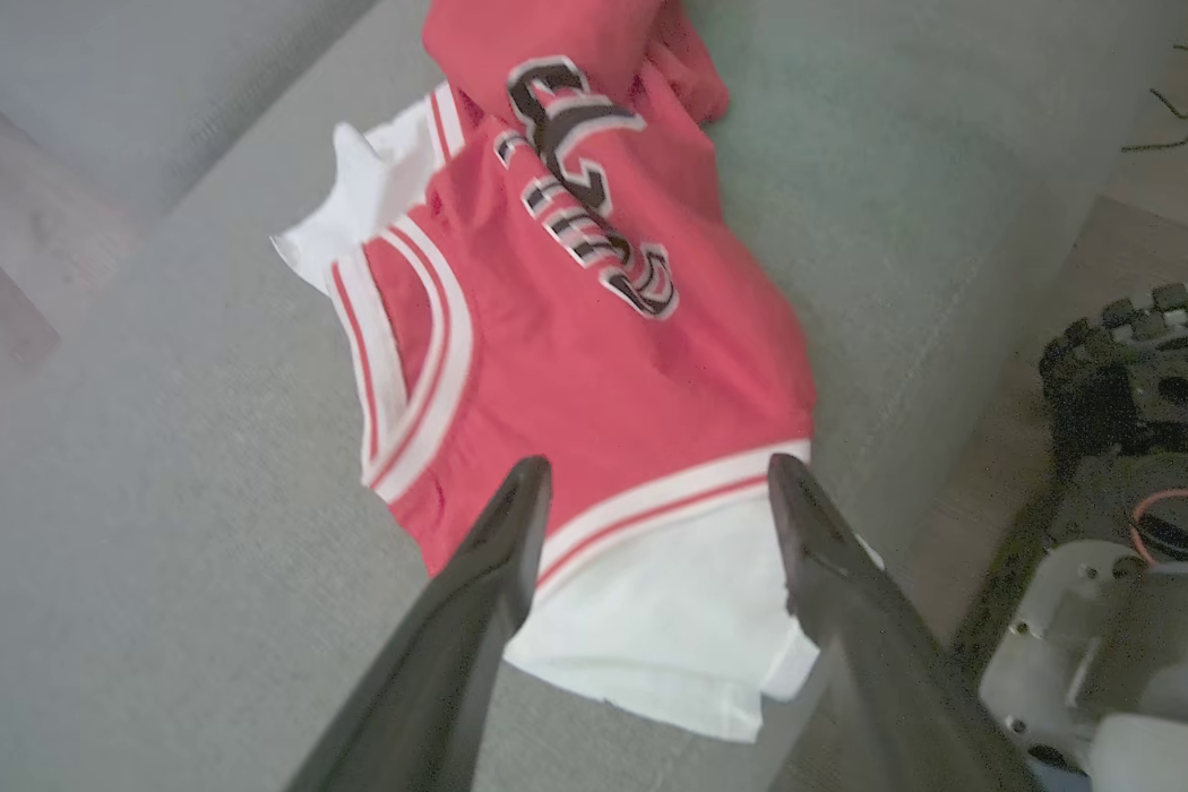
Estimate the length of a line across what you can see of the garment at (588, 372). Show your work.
Real span ≈ 19.7 cm
Opposite edges: (362, 444), (789, 309)
Span in the image = √((789 − 362)² + (444 − 309)²) = 448 px
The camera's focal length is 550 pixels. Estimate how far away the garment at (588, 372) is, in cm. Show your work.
Depth = focal length × real span ÷ span in the image = 550 × 19.7 ÷ 448 = 24.2 cm
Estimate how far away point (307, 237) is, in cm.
32.8
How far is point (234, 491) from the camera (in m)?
0.285
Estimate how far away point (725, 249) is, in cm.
22.5
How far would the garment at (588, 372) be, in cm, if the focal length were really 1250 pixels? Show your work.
Depth = focal length × real span ÷ span in the image = 1250 × 19.7 ÷ 448 = 55.0 cm
